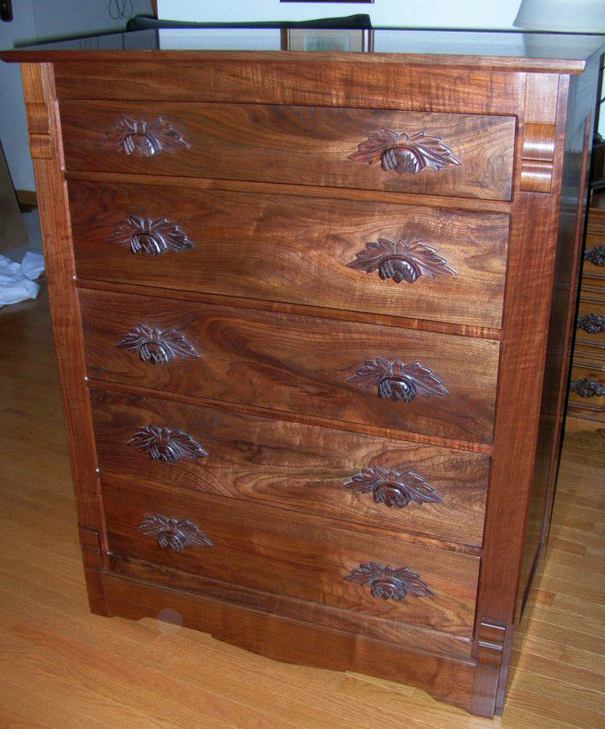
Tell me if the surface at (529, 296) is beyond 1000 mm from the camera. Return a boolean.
true
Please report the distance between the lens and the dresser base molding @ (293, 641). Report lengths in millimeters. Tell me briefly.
The distance between the lens and the dresser base molding @ (293, 641) is 2637 mm.
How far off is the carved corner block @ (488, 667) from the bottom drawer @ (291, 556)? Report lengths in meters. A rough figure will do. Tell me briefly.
The straight-line distance between the bottom drawer @ (291, 556) and the carved corner block @ (488, 667) is 0.43 m.
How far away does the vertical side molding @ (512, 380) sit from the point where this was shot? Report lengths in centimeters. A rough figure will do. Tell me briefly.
The estimated depth of the vertical side molding @ (512, 380) from the camera is 228 cm.
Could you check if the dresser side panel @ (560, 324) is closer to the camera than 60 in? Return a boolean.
false
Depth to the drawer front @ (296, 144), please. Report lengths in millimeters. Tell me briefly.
The drawer front @ (296, 144) has a depth from the camera of 2276 mm.
